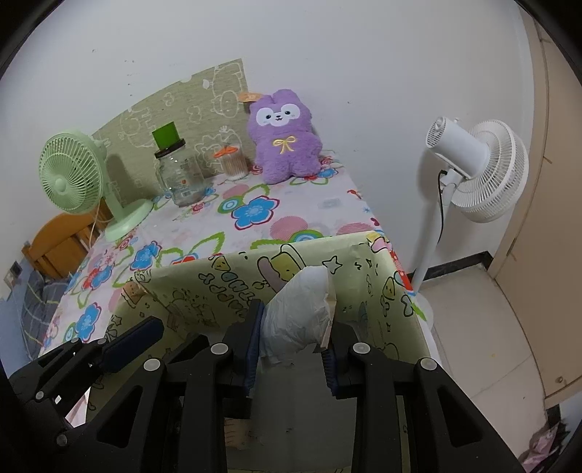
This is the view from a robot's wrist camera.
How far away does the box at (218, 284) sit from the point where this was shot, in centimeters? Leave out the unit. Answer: 15.5
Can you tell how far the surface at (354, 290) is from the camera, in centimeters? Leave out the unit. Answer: 15.7
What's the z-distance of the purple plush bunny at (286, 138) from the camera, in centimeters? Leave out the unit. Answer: 39.2
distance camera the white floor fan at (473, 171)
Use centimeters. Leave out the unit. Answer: 37.4
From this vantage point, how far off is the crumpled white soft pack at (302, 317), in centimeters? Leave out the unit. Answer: 8.7
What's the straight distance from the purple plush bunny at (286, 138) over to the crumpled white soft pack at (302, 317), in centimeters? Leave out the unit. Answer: 38.7
